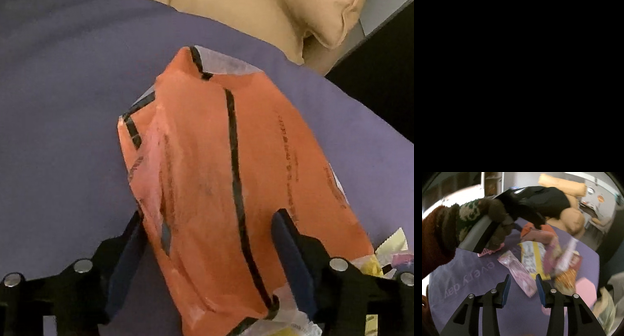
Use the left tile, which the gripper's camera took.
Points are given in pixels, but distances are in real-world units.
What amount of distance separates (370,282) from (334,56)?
35.0 cm

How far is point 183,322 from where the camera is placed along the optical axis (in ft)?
0.34

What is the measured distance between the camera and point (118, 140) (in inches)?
5.18

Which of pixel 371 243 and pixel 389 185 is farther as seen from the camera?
pixel 389 185

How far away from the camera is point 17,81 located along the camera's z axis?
0.12m

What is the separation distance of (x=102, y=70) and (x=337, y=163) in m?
0.18

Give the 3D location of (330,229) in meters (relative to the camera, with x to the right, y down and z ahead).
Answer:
(0.060, 0.031, 0.113)

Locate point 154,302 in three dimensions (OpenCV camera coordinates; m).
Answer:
(-0.025, 0.066, 0.111)

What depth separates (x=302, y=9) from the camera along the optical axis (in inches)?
9.71

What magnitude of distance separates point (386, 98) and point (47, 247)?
74.0cm

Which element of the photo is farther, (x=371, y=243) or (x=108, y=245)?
(x=371, y=243)

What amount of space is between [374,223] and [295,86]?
0.13 meters

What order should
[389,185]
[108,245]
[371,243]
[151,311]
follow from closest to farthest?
[108,245] → [151,311] → [371,243] → [389,185]

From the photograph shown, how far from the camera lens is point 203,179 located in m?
0.10

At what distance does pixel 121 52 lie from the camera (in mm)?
150

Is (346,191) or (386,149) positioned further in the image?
(386,149)

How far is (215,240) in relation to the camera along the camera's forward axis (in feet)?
0.32

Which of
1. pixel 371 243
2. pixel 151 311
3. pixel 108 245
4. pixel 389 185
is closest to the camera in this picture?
pixel 108 245

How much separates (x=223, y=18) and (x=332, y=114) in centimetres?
16.2

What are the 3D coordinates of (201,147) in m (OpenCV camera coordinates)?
(-0.002, -0.008, 0.104)

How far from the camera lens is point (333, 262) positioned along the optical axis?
7.6cm

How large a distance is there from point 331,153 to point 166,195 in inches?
5.59

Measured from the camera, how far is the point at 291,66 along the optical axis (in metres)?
0.20
